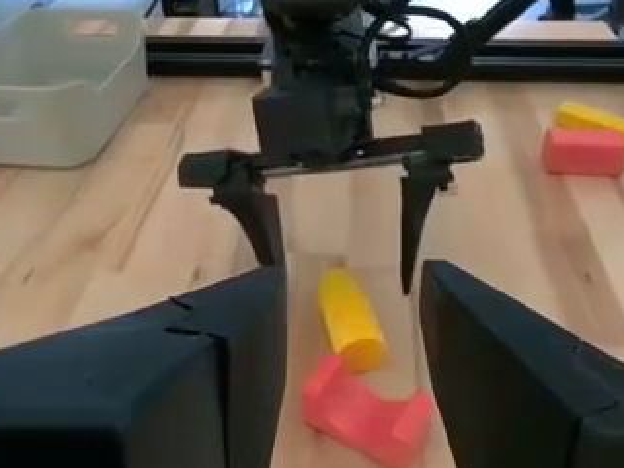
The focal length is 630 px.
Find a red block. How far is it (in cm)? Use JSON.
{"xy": [379, 426], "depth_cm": 32.1}
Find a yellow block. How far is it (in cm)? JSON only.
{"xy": [353, 328], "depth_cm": 36.9}
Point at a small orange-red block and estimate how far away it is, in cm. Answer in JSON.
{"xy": [584, 153], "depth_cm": 52.5}
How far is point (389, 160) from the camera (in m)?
0.373
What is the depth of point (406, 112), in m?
0.632
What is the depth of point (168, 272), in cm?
44.6
